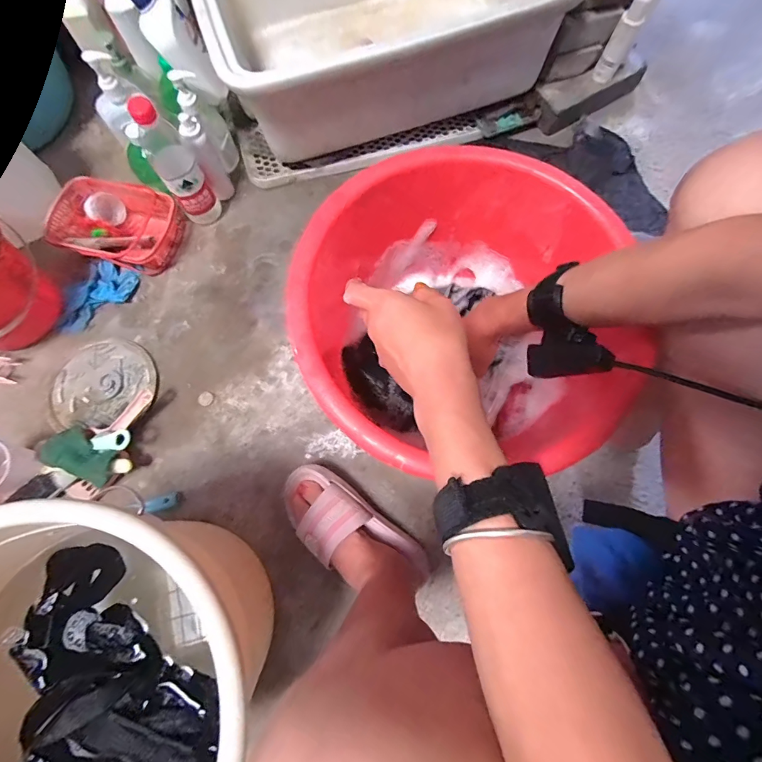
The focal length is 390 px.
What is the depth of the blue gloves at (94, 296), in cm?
66.8
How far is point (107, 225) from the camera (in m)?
0.655
